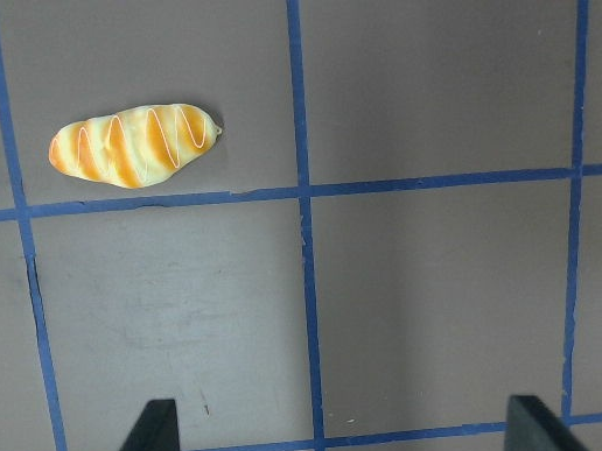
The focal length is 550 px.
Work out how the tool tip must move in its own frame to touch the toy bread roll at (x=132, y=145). Left 15.0 centimetres, up 8.4 centimetres, forward 28.2 centimetres
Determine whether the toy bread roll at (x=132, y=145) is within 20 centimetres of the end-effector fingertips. No
